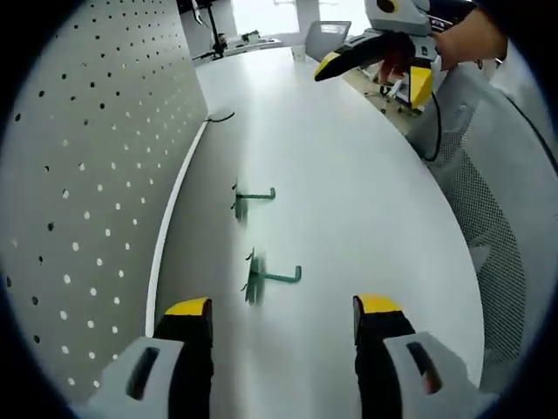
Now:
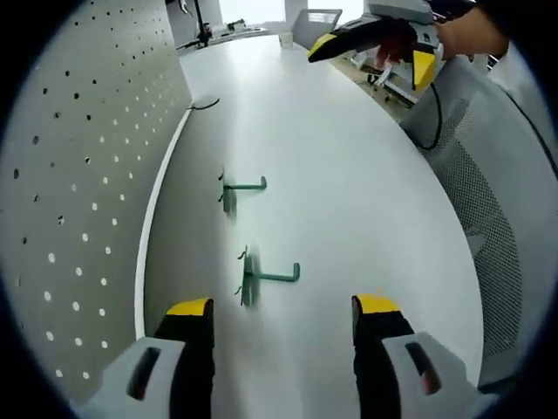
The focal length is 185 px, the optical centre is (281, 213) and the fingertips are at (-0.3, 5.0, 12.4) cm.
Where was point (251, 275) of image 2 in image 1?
[256, 274]
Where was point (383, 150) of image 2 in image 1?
[387, 163]
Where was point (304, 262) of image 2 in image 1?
[307, 265]
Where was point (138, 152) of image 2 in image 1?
[158, 160]
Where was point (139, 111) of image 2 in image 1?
[159, 122]
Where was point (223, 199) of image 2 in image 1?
[235, 207]
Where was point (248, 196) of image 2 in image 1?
[259, 205]
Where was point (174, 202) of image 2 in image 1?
[190, 210]
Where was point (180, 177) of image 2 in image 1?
[196, 187]
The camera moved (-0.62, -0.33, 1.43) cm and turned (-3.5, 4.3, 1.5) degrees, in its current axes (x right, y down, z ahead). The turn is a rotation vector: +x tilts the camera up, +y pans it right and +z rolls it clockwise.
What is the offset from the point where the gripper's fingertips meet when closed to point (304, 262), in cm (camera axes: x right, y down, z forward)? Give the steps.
Same point in image 1: (307, 265)
Lens distortion: small
Corrected for the turn = (307, 265) rotated by (3.5, -4.3, -1.5) degrees = (294, 252)
Disparity in x = 294 - 304 = -10 px
Pixels from centre = 294 - 281 = 13 px
Depth = (focal length · move right - pixels from centre · move ahead) / disparity = (185 · (-0.62) - 13 · 1.43) / (-10) = (-114.7 - 18.59) / (-10) = -133.29 / (-10) = 13.3 cm
Right of the camera = (x - centre x) · depth / focal length = (304 - 281) · 13.3 / 185 = 1.7 cm
Down from the camera = (y - centre y) · depth / focal length = (262 - 213) · 13.3 / 185 = 3.5 cm
From the fingertips = (right, down, depth) - fingertips = (1.7, 3.5, 13.3) - (-0.3, 5.0, 12.4) = (2.0, -1.5, 0.9) cm
Would the fingertips close on that exact spot? maybe
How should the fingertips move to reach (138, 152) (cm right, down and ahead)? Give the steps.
Same point in image 1: (158, 160)
Lens distortion: too large to triangulate
Estimated depth ≈ 14.5 cm
Right of the camera ≈ -15.3 cm
Down from the camera ≈ -6.5 cm
From the fingertips = (right, down, depth) - fingertips = (-15.3, -6.5, 14.5) - (-0.3, 5.0, 12.4) = (-15.0, -11.5, 2.1) cm
Would the fingertips close on that exact spot? no
